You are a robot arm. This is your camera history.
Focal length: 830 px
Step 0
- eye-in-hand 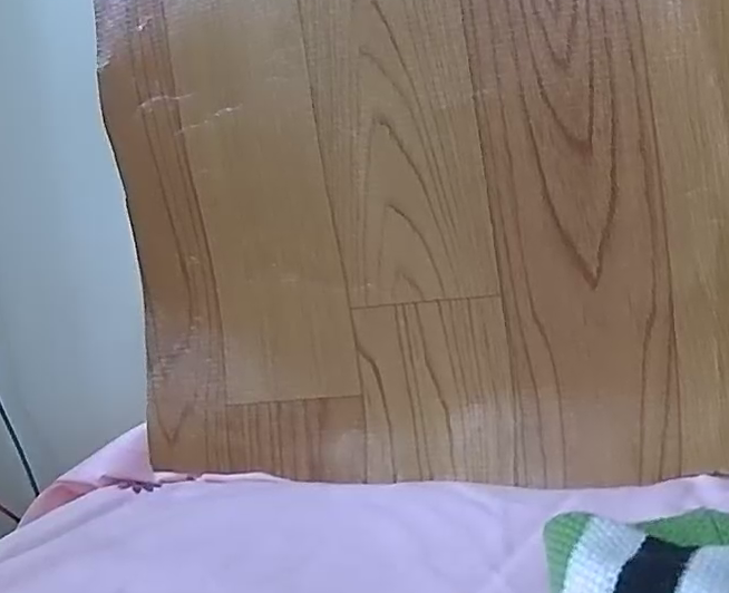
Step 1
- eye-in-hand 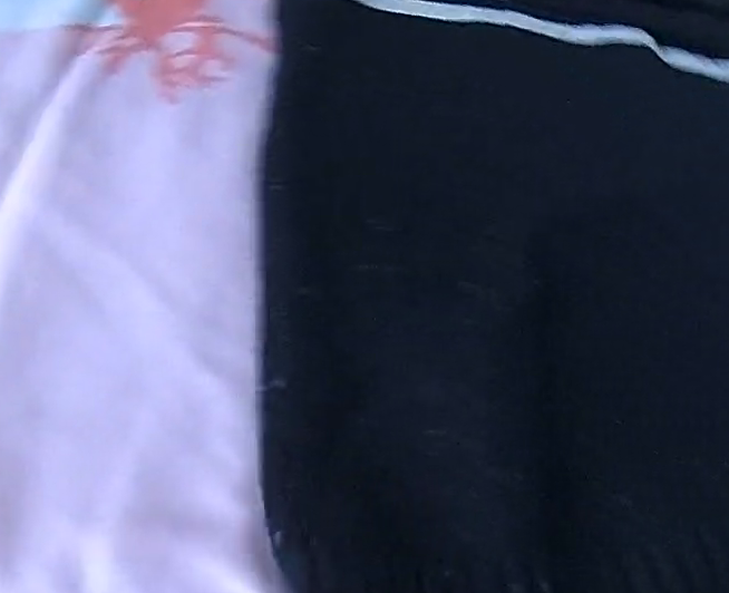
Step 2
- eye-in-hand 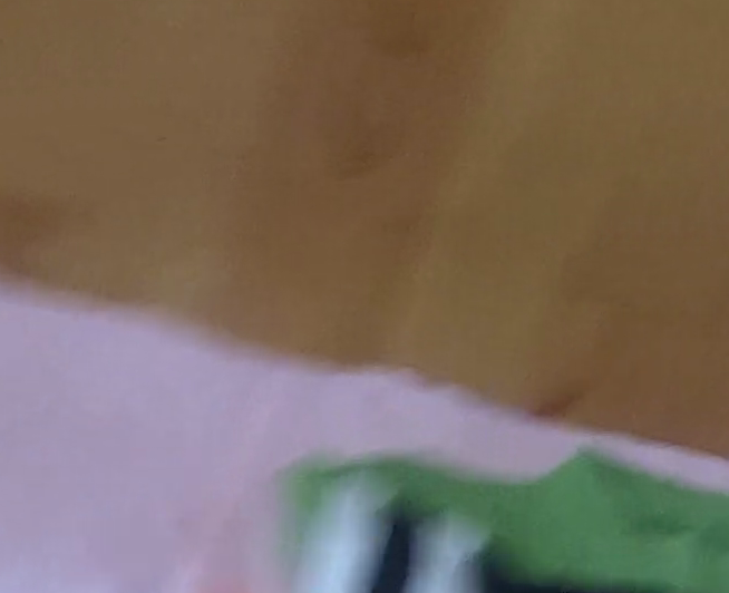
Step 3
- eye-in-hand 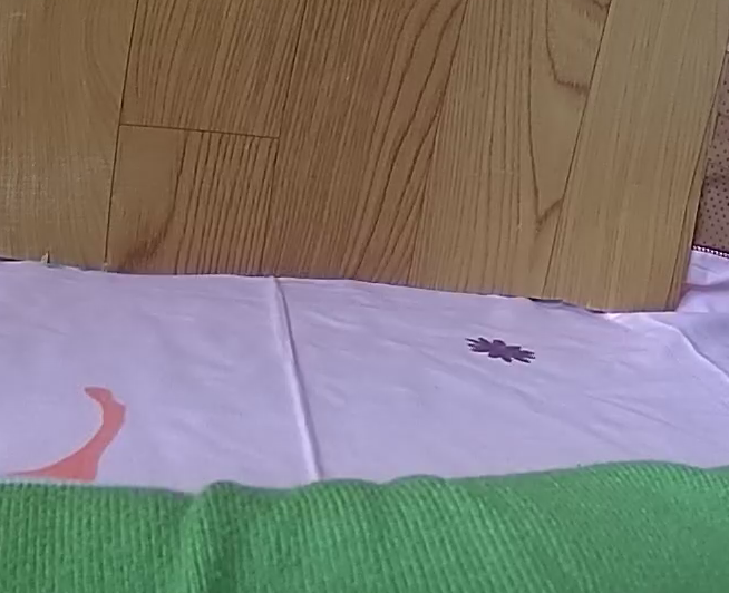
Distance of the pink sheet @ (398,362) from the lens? 39.7 centimeters or so.
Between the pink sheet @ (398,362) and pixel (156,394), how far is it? They're about 12.3 centimeters apart.
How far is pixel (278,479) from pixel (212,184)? approx 23.0 centimeters
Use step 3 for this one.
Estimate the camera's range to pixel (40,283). I'd say 40.8 centimeters.
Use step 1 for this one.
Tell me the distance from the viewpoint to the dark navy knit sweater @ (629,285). It's about 23.0 centimeters away.
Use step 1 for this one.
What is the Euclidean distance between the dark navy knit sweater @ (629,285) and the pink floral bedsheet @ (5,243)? 17.1 centimeters or so.
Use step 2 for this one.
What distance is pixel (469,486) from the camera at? About 38.0 centimeters.
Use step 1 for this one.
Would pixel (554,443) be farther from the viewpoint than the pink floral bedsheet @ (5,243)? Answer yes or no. no
